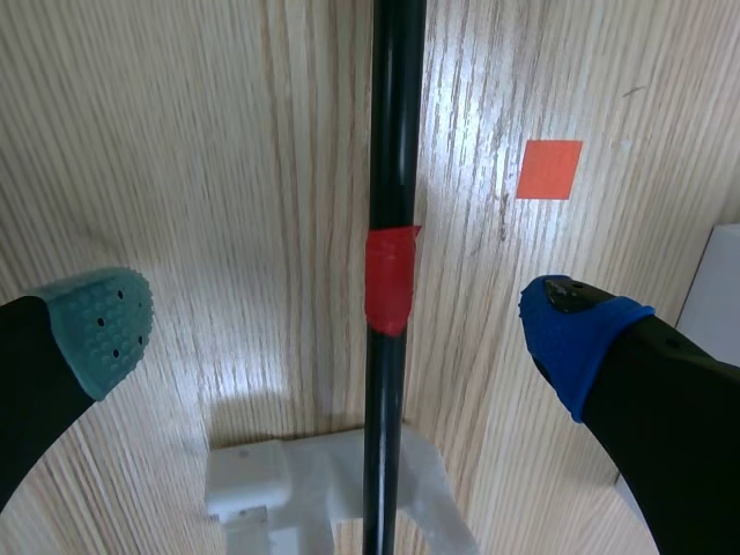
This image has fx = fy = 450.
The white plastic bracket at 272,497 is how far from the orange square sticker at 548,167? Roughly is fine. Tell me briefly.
Looks like 14 centimeters.
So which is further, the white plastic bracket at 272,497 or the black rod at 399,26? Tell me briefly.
The white plastic bracket is further away.
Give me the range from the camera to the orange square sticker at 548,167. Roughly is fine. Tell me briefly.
I'd estimate 14 centimeters.
